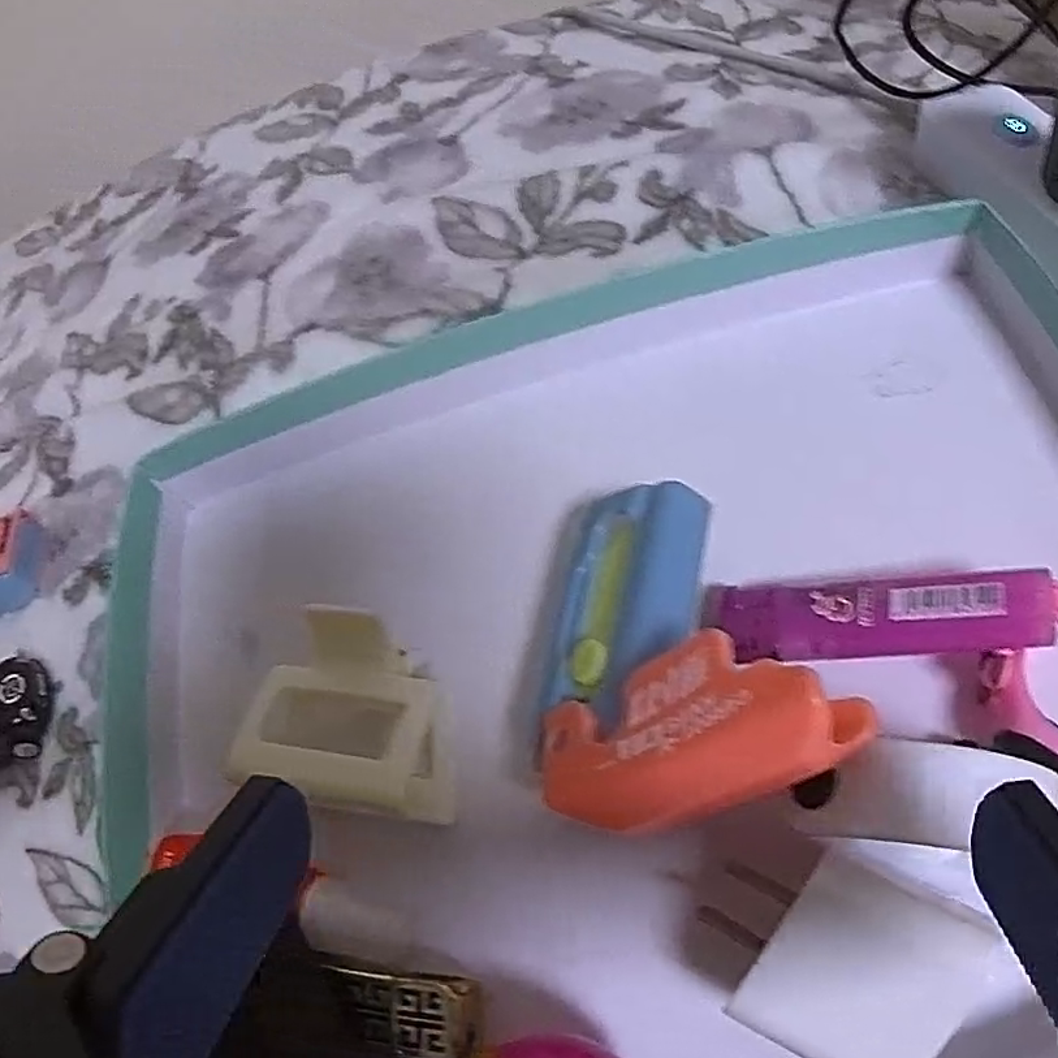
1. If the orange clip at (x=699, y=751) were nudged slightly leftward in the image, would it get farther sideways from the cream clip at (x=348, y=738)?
no
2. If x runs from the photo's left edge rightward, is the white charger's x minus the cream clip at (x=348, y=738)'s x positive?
yes
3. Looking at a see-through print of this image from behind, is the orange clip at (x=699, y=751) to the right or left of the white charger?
right
